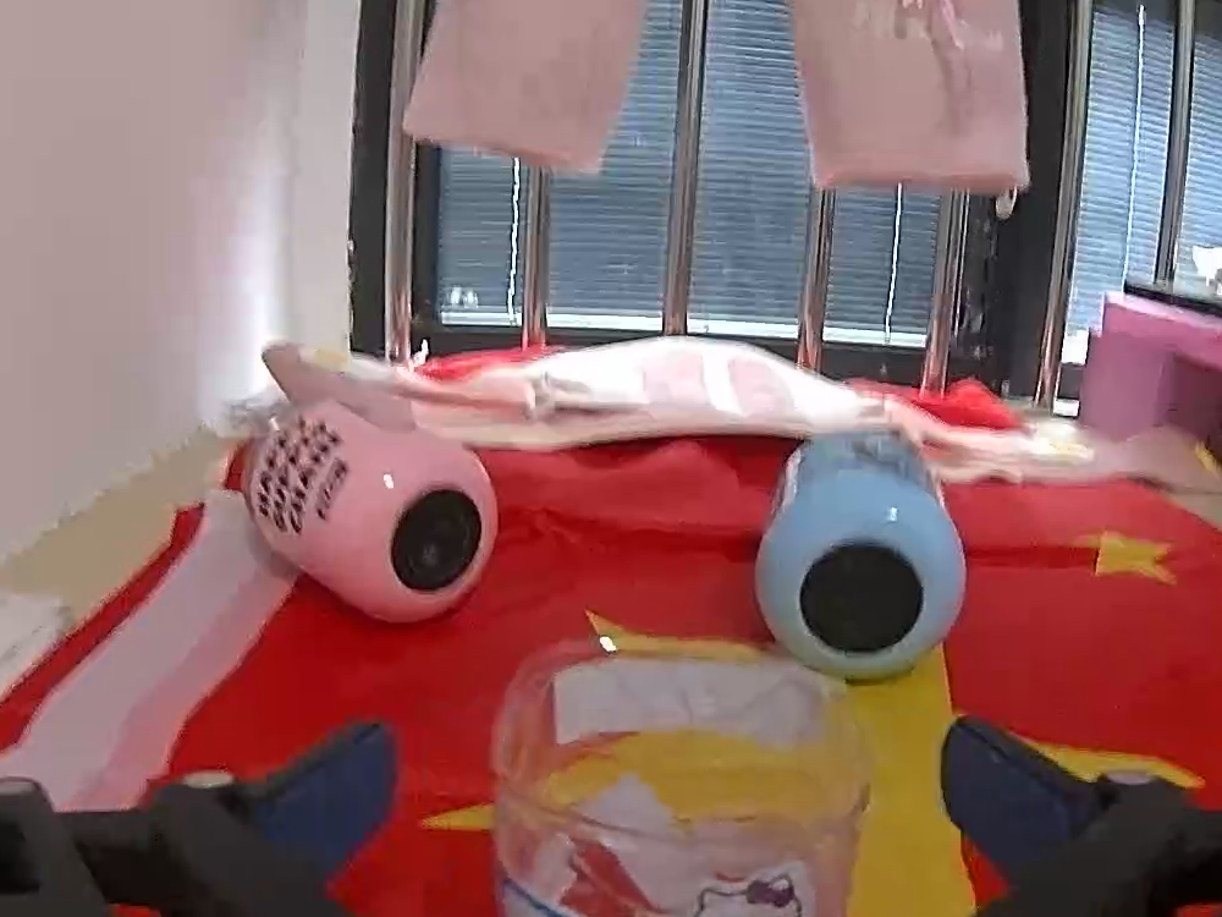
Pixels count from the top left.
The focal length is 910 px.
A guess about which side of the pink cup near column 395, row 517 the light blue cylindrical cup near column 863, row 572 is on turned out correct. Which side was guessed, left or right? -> right
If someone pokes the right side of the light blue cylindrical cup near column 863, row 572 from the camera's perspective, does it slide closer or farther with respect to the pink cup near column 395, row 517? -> closer
